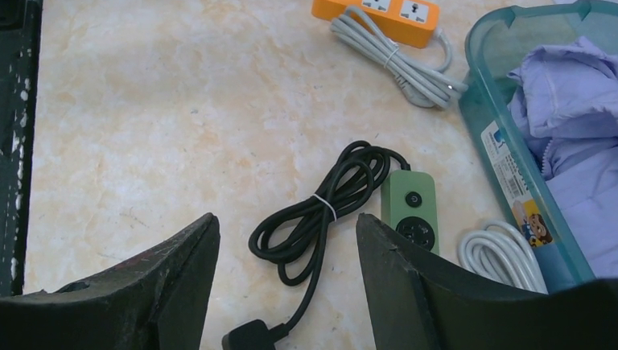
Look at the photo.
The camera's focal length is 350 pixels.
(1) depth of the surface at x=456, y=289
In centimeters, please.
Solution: 7.1
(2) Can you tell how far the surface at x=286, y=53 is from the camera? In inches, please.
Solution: 16.9
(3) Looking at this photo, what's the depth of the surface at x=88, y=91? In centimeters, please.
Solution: 37.9
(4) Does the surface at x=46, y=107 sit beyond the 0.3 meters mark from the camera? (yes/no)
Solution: yes
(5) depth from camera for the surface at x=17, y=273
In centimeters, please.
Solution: 29.8
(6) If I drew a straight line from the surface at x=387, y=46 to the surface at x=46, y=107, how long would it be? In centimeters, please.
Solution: 38.4
